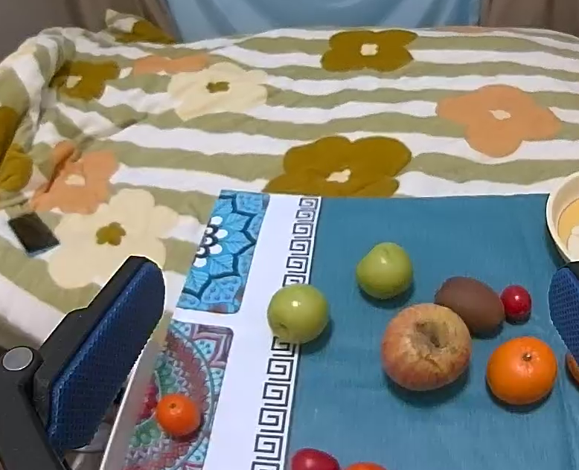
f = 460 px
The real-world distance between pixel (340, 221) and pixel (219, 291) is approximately 6.3 in.
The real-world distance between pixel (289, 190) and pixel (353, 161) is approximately 5.5 in.
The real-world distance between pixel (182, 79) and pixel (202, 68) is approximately 3.1 in.
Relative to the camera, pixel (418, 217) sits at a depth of 20.0 in.
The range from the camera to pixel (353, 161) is 34.8 in.
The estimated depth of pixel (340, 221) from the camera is 20.4 in.
